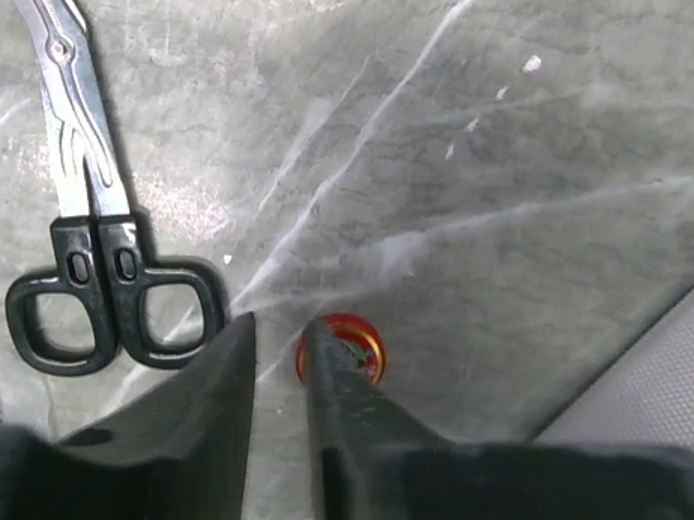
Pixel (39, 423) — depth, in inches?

6.9

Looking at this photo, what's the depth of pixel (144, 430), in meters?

0.076

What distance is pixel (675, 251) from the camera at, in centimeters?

17.1

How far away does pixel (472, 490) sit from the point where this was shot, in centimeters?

3.3

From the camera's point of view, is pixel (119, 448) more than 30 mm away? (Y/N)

Y

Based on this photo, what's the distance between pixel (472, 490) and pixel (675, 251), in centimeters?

16.3

